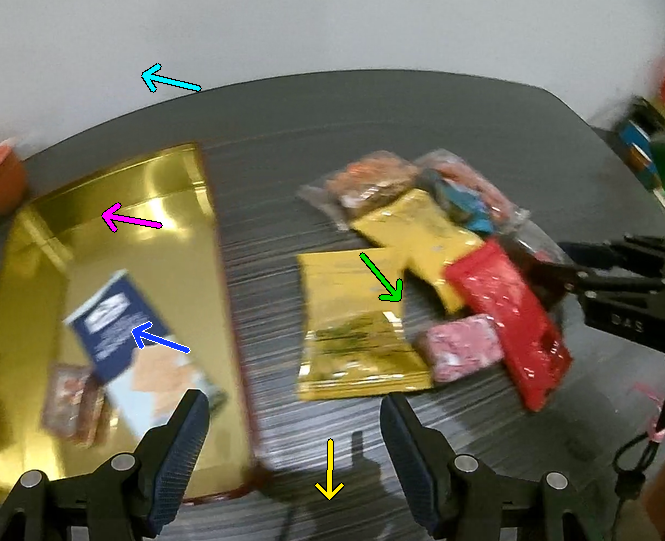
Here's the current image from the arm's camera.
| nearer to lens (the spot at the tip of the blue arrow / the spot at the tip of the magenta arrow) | the spot at the tip of the blue arrow |
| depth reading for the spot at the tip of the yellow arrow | 14.5 centimeters |
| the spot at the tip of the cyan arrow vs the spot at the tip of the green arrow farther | the spot at the tip of the cyan arrow |
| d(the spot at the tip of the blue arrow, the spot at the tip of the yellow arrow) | 14.6 centimeters |
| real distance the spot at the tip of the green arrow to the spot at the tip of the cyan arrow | 40.8 centimeters |
